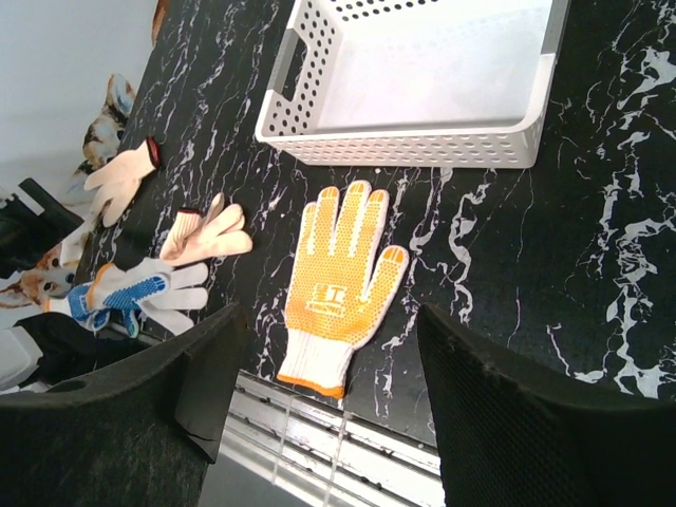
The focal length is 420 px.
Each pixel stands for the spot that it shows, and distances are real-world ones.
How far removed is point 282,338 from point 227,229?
0.574 feet

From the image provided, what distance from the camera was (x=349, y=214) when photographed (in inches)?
18.10

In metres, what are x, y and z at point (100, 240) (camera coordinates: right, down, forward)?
(-0.435, -0.033, 0.750)

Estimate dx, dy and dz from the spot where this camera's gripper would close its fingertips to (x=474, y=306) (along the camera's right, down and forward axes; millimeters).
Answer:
(124, 24, 221)

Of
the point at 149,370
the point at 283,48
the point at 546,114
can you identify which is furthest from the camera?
the point at 283,48

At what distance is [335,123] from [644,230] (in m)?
0.341

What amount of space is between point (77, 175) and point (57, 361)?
46.1 centimetres

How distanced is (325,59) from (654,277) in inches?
16.89

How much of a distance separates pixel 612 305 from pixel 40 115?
0.922 meters

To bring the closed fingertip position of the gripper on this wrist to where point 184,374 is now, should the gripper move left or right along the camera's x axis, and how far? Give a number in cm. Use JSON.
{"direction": "left", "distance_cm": 3.1}

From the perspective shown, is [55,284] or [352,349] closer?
[352,349]

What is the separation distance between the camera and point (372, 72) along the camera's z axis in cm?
49.9

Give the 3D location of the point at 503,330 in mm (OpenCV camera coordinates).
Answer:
(140, 61, 352)

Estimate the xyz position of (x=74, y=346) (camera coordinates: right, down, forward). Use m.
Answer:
(-0.333, 0.112, 0.516)

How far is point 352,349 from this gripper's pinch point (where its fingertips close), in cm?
27.4

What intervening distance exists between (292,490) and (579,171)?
0.407m

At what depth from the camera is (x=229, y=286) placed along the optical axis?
0.542 m

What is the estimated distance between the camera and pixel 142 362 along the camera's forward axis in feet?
0.288

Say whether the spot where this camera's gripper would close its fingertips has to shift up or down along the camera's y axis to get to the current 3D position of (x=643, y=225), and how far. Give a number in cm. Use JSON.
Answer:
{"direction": "up", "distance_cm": 4.5}

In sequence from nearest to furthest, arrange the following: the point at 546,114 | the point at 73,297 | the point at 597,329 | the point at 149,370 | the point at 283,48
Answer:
the point at 149,370, the point at 597,329, the point at 546,114, the point at 283,48, the point at 73,297

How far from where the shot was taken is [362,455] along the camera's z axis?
391 millimetres

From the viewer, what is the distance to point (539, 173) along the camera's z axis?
1.210 feet

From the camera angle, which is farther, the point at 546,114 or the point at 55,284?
the point at 55,284

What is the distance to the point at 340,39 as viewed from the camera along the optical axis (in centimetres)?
53.4

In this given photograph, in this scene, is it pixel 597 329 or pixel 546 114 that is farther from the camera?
pixel 546 114

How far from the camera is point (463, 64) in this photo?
1.426ft

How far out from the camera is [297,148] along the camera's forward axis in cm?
46.2
